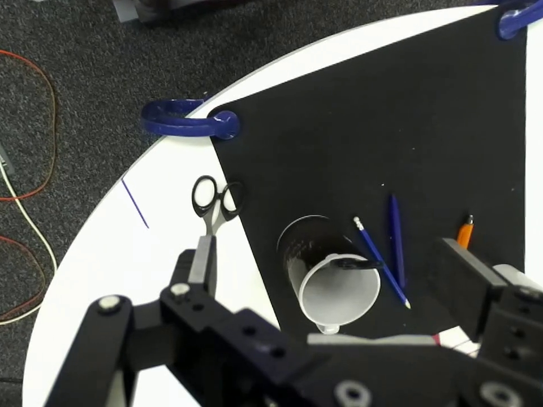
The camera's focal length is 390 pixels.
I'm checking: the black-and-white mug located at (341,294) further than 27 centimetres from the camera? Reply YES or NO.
YES.
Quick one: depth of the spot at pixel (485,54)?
45.2 centimetres.
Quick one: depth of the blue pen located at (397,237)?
51.1 centimetres.
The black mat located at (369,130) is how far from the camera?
45.5 centimetres.
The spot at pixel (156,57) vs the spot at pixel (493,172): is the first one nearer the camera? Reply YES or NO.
NO.
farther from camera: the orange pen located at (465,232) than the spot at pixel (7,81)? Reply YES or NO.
NO.
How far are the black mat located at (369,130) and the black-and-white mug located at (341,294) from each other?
19.3 centimetres.
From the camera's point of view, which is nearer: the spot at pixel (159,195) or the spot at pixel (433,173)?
The spot at pixel (159,195).
